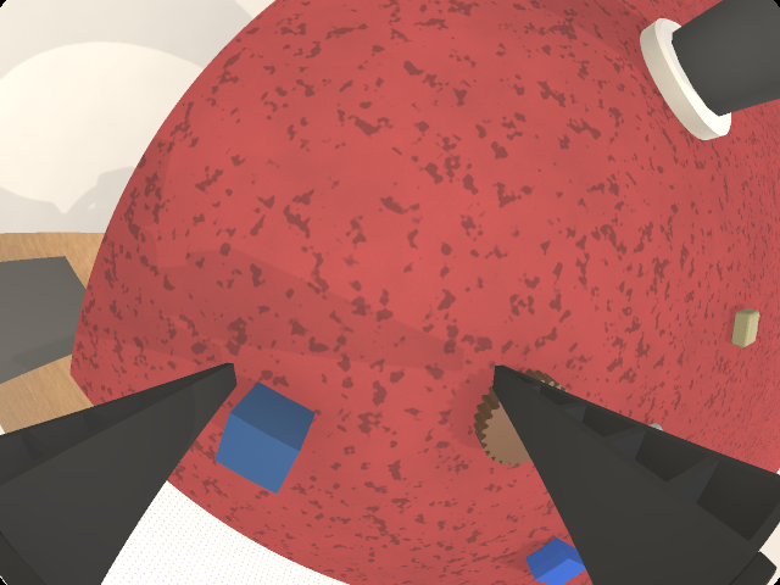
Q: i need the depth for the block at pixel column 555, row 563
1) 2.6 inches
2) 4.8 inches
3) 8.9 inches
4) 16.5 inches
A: 2
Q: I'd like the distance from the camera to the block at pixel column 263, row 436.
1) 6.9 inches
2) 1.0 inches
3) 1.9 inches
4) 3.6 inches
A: 4
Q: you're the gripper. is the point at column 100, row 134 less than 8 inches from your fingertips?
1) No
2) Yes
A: 1
